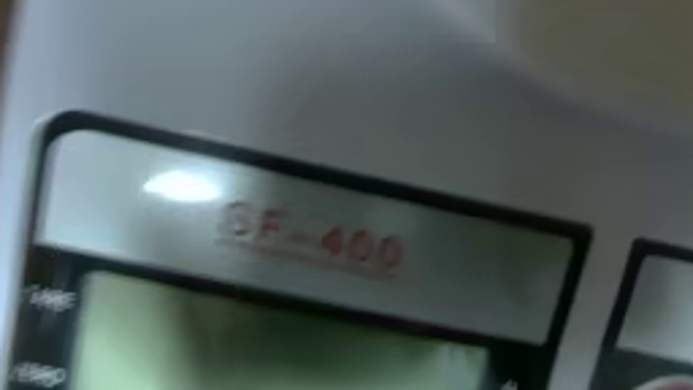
Could you estimate how far pixel (296, 280) is from the camera? Answer in millimetres. No need to be exact. Say it as you would aloud. One hundred thirteen millimetres
Could you estimate how far pixel (20, 177) is from the camera? Answer in millimetres. No need to be exact. Say it as you would aloud. One hundred thirteen millimetres
How far from the camera would you say pixel (537, 318) is? Answer in millimetres. No need to be exact. Say it as you would aloud. One hundred eleven millimetres
Estimate the distance between the camera and pixel (347, 269). Answer in millimetres. No need to be exact. Say it as you would aloud. One hundred twelve millimetres
How far is it from pixel (347, 269) over to pixel (236, 375)? Answer in millimetres. No need to be exact. Say it as you would aloud. Twenty millimetres
